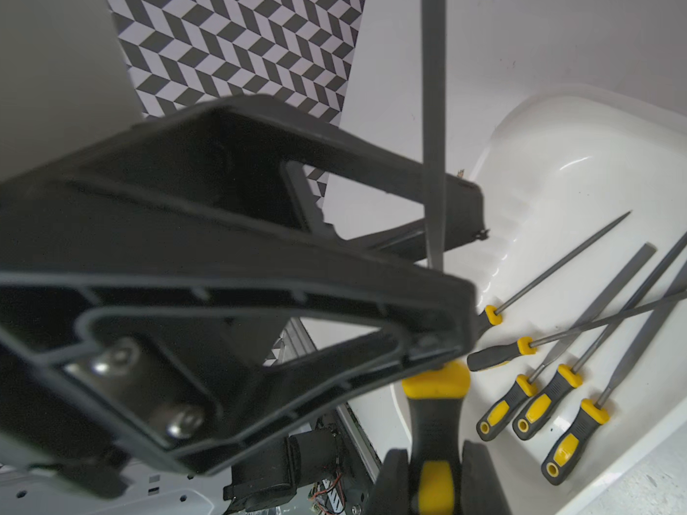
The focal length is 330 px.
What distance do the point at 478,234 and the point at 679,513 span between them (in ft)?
0.637

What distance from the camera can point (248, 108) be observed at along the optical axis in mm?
96

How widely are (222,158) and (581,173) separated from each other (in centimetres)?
21.9

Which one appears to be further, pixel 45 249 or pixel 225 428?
pixel 225 428

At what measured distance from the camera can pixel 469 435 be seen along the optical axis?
24.2cm

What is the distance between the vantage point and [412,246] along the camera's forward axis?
0.101 meters

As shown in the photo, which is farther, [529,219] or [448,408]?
[529,219]

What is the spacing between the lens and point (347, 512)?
41.1 cm

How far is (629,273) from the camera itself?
0.557 feet

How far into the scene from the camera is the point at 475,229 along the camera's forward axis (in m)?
0.096

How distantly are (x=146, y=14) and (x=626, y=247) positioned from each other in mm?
594

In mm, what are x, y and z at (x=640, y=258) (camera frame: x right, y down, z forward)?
(175, 0, 165)

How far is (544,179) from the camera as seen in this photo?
8.67 inches

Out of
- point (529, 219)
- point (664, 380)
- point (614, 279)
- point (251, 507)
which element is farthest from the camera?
point (251, 507)

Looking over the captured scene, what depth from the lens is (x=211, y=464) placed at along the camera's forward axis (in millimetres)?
87

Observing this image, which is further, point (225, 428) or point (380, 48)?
point (380, 48)

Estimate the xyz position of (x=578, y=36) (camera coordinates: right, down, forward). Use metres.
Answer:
(0.169, -0.149, 0.212)

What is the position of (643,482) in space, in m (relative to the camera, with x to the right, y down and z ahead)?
(0.169, 0.119, 0.155)

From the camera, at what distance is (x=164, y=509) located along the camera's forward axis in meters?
0.338

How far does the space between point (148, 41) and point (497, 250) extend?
519mm

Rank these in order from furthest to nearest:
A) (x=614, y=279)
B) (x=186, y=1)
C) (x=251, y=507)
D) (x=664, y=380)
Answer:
(x=186, y=1), (x=251, y=507), (x=614, y=279), (x=664, y=380)

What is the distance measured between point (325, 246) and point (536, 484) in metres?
0.246

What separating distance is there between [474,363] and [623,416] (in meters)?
0.103
